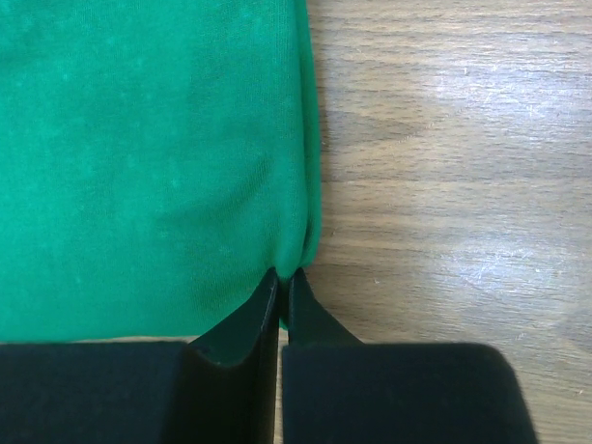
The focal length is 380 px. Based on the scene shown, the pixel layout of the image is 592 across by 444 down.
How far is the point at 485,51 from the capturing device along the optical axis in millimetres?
119

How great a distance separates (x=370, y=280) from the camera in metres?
0.15

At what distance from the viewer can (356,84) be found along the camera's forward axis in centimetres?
12.9

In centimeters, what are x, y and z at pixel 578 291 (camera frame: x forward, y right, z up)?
(13.2, 10.1, -2.5)

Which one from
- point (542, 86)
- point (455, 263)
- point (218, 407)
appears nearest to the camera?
point (218, 407)

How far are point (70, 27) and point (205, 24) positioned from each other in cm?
5.2

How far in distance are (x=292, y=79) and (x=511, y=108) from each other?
0.07 meters

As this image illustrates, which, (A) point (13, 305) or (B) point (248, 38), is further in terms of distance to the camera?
(A) point (13, 305)

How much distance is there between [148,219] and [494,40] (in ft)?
0.46

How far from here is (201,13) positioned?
12.9 centimetres

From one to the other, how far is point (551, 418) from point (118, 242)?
19.0 centimetres

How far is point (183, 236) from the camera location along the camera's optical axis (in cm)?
15.3

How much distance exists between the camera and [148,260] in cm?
15.9

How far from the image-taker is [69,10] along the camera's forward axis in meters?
0.14

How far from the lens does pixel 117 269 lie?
163 mm

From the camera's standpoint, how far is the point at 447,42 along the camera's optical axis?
0.395ft

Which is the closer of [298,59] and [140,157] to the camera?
[298,59]

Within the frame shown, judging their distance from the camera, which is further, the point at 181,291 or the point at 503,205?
the point at 181,291

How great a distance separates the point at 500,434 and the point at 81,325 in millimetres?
187

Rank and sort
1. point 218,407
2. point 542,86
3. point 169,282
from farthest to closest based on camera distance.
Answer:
point 169,282
point 542,86
point 218,407

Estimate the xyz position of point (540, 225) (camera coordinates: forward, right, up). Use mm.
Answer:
(129, 84, -1)

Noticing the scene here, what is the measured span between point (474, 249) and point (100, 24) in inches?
6.17

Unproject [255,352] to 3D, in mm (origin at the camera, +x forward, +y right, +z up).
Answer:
(72, -8, -25)
